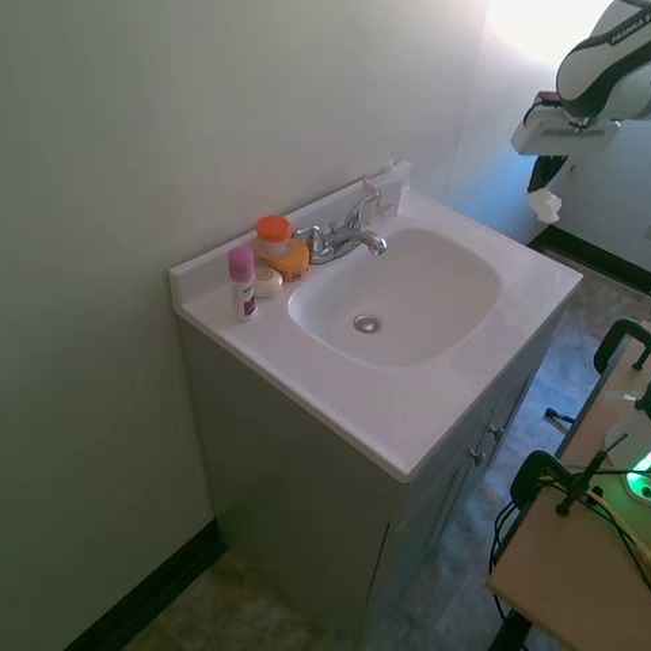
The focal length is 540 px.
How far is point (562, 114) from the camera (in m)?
0.887
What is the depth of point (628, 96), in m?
0.741
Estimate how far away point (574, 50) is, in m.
0.737
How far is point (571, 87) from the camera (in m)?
0.739
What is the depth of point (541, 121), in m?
0.885
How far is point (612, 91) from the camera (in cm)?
72.3
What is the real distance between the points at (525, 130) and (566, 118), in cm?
7.1
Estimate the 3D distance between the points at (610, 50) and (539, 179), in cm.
33.4
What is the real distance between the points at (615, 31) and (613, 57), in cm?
3.1
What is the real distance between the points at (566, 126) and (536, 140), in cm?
5.5
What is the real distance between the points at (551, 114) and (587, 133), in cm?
10.2
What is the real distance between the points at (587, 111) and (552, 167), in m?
0.246
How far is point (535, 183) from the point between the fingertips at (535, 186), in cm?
1.8
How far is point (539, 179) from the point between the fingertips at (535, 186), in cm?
2.9
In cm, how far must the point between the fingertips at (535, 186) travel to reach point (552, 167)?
5.5
